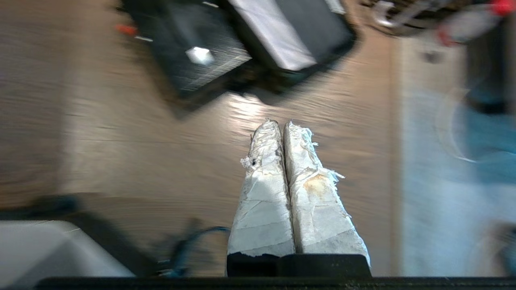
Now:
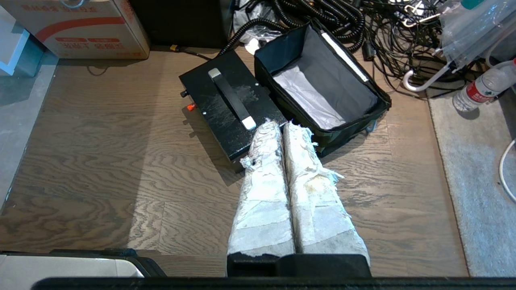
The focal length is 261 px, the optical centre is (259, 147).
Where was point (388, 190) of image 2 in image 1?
[344, 133]
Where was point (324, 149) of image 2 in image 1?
[286, 88]
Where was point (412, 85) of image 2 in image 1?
[385, 18]
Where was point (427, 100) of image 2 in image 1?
[395, 37]
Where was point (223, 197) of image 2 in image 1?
[175, 136]
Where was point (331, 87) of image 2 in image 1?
[301, 14]
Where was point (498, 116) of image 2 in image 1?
[460, 62]
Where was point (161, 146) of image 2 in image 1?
[96, 75]
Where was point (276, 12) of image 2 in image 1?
out of view
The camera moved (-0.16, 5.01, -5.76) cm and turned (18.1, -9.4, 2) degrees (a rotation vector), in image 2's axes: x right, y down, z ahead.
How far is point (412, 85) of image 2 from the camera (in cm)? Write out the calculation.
Same point in image 1: (385, 18)
Lens distortion: small
Without the rotation = (385, 18) rotated by (-18.1, 9.4, -2) degrees = (423, 98)
Parallax in y = 98 - 85 = 13 px
Pixels from centre = 98 - 147 = -49 px
Depth = (focal length * move down - pixels from centre * move ahead) / parallax = (261 * 5.01 - (-49) * (-5.76)) / 13 = (1307.61 - 282.24) / 13 = 1025.37 / 13 = 78.9 cm
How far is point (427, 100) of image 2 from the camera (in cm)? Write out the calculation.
Same point in image 1: (395, 37)
Lens distortion: small
Without the rotation = (395, 37) rotated by (-18.1, 9.4, -2) degrees = (438, 114)
Parallax in y = 114 - 100 = 14 px
Pixels from centre = 114 - 147 = -33 px
Depth = (focal length * move down - pixels from centre * move ahead) / parallax = (261 * 5.01 - (-33) * (-5.76)) / 14 = (1307.61 - 190.08) / 14 = 1117.53 / 14 = 79.8 cm
